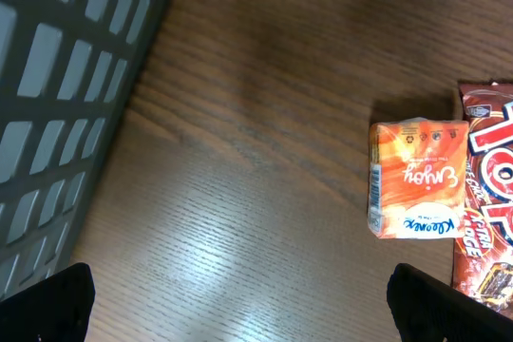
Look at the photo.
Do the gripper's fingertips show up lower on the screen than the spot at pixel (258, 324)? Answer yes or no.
No.
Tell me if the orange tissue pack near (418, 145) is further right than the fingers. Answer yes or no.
yes
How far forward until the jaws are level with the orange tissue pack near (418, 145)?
4.2 inches more.
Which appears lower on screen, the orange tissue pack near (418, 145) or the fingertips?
The fingertips are lower in the picture.
